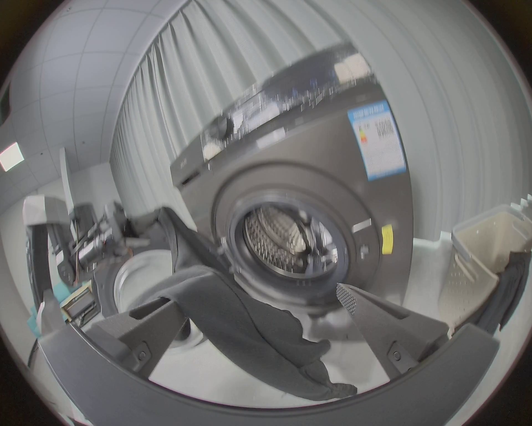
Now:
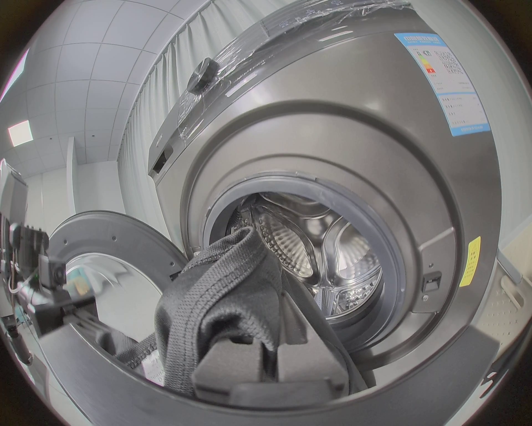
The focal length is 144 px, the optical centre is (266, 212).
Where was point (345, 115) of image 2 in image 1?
[307, 169]
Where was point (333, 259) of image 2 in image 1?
[319, 237]
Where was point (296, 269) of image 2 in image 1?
[292, 245]
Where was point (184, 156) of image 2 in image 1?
[212, 179]
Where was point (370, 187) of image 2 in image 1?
[321, 202]
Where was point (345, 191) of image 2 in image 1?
[308, 204]
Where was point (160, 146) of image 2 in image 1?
[187, 168]
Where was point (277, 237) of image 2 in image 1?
[276, 222]
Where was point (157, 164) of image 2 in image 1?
[186, 180]
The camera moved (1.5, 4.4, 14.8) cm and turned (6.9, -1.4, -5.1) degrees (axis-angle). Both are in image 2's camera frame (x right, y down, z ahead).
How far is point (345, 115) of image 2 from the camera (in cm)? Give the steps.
Match in image 1: (307, 169)
Lens distortion: too large to triangulate
Depth by eye ≈ 10.1 cm
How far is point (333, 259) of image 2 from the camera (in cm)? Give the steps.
Match in image 1: (319, 237)
Lens distortion: too large to triangulate
Depth by eye ≈ 43.1 cm
